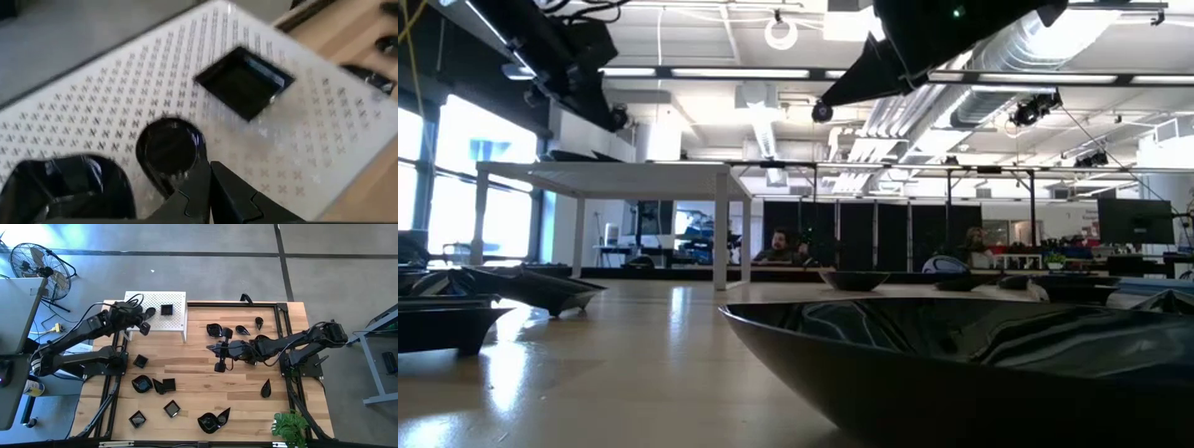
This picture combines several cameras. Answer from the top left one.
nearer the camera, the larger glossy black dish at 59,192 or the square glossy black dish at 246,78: The larger glossy black dish
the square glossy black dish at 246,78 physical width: 5.9 cm
